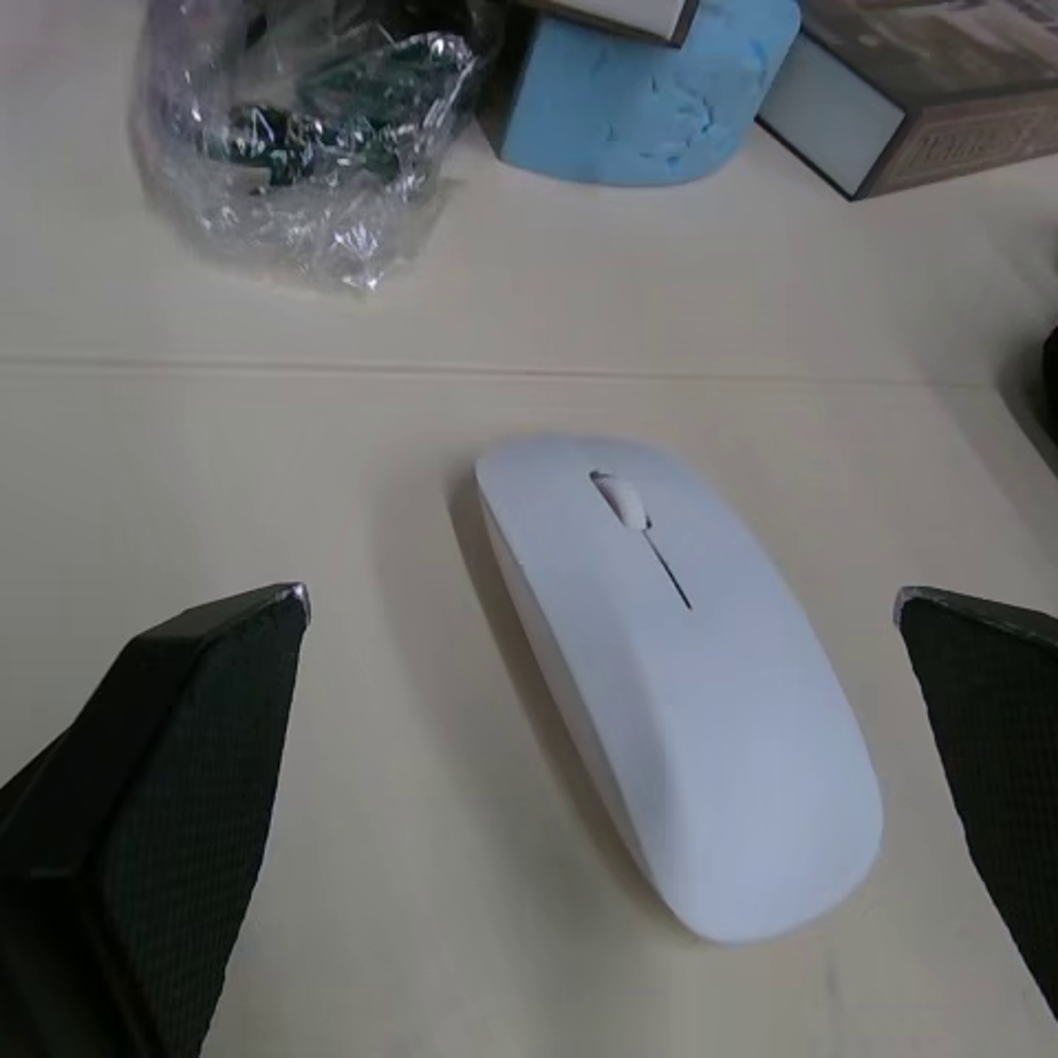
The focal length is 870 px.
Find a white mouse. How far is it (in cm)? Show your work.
Position in the image: (693, 684)
Edge pixels: (574, 436), (807, 921)
Size in the image = √((807 - 574)² + (921 - 436)²) = 538 px
Actual size ≈ 11.5 cm
Distance = focal length × actual size / size in the image = 870 × 11.5 / 538 = 18.6 cm
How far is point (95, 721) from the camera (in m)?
0.07
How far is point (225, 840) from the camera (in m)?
0.07
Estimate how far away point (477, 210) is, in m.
0.30
